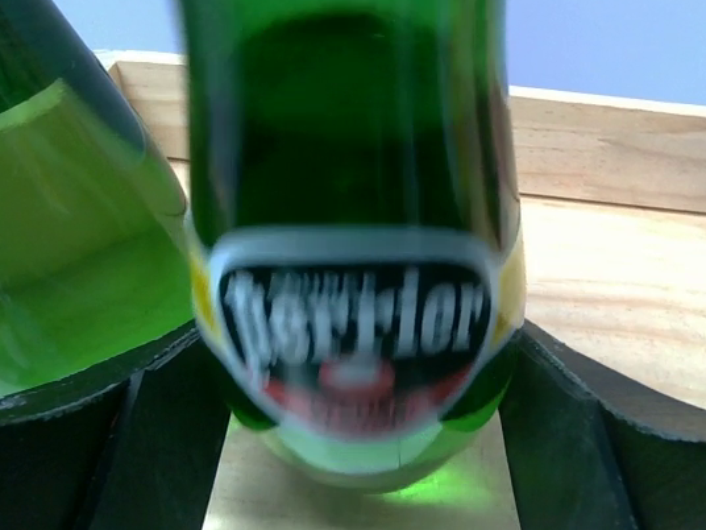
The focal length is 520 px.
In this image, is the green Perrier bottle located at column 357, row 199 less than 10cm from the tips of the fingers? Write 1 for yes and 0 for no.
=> 1
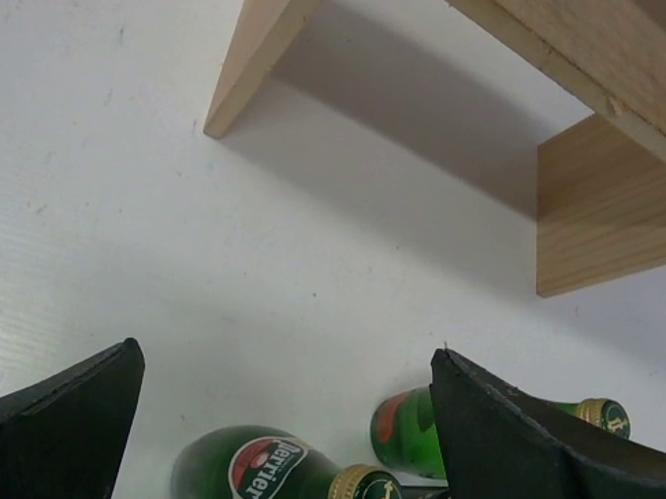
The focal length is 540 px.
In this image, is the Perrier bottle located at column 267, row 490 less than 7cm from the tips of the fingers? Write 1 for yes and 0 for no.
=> 0
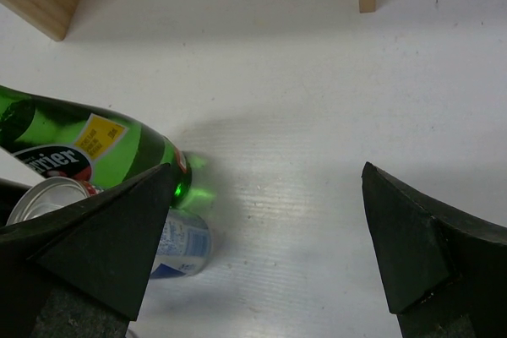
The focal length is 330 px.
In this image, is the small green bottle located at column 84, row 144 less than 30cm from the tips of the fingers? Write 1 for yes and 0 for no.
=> 1
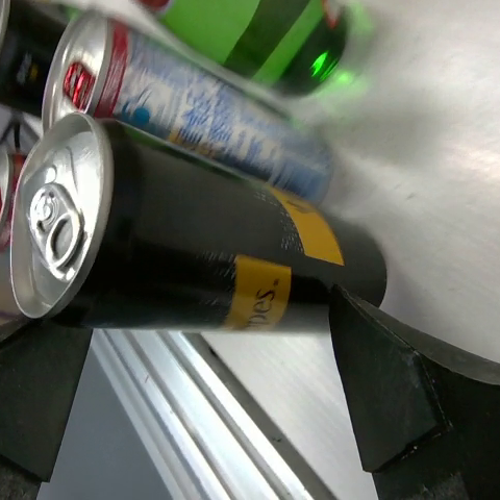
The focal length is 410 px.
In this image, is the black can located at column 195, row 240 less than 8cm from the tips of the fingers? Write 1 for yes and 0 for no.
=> 1
